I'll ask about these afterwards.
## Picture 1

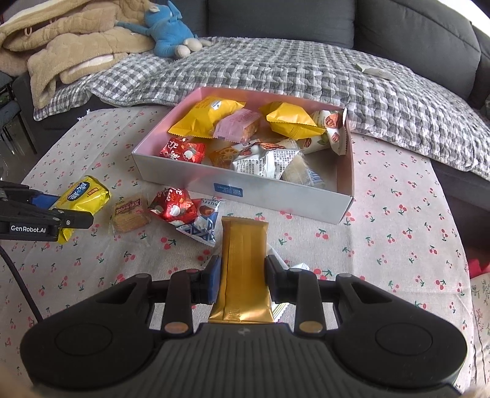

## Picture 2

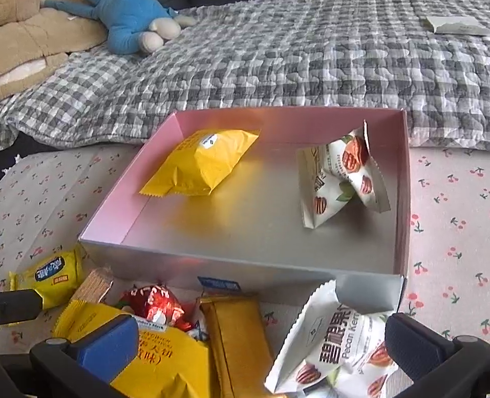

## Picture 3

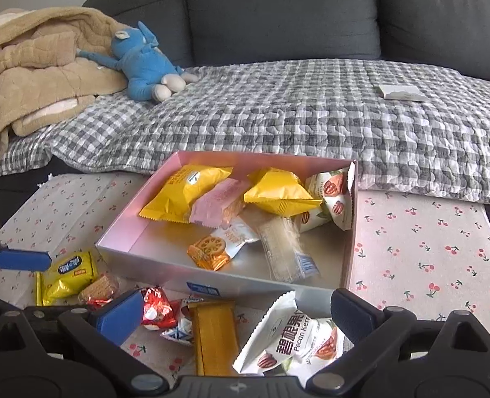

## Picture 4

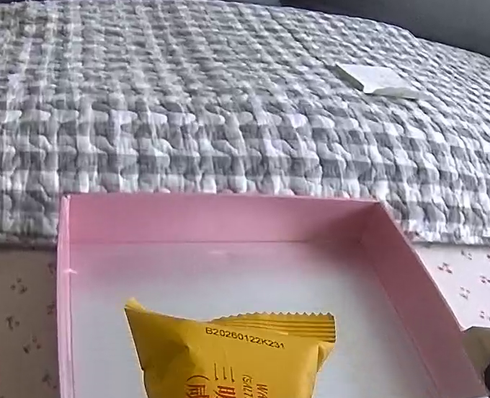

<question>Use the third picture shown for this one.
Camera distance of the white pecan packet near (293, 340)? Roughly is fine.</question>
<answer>7in</answer>
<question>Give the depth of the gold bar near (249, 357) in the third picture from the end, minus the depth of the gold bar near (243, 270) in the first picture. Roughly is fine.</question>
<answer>3in</answer>
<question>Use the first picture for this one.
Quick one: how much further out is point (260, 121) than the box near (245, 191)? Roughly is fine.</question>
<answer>3in</answer>
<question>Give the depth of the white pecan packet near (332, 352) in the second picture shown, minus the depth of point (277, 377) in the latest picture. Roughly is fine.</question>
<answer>2in</answer>
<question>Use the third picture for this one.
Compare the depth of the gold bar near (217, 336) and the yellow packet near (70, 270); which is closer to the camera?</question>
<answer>the gold bar</answer>
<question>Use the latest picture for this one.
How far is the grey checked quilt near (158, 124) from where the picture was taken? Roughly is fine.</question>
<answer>18in</answer>
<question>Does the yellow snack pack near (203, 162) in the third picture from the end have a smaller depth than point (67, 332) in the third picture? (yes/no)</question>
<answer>no</answer>
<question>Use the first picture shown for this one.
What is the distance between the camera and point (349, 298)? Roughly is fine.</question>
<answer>3in</answer>
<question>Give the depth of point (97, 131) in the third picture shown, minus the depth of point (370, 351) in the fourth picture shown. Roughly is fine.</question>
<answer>9in</answer>
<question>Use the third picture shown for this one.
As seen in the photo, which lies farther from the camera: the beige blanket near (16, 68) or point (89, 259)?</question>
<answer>the beige blanket near (16, 68)</answer>
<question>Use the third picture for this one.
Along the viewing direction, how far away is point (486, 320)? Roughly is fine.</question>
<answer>8in</answer>
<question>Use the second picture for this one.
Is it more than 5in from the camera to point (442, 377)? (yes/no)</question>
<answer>no</answer>
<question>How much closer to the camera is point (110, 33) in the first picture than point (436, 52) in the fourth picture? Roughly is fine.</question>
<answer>14in</answer>
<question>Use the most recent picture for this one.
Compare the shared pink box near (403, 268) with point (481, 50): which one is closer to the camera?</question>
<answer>the shared pink box near (403, 268)</answer>
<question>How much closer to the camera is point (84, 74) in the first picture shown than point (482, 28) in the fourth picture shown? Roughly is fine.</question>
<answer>18in</answer>
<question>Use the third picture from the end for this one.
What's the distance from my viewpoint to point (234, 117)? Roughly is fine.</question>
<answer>16in</answer>
